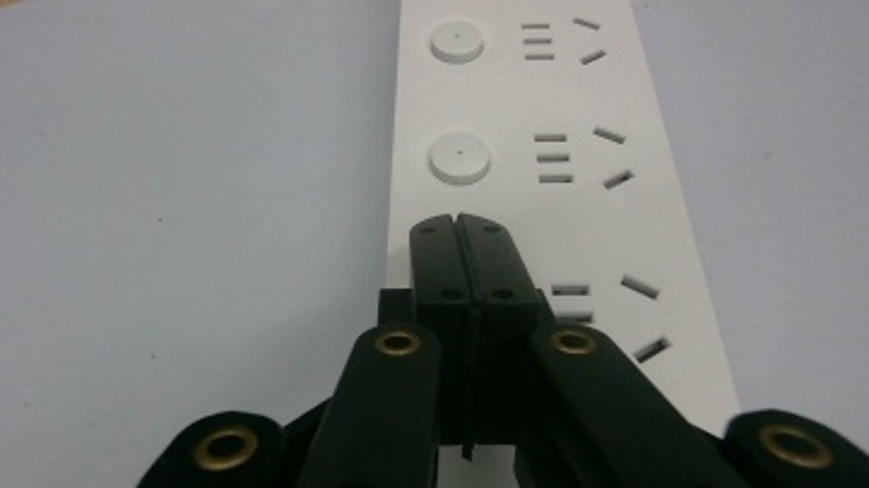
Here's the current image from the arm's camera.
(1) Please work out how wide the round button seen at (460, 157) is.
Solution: about 0.6 in
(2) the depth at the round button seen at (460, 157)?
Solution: about 5.1 in
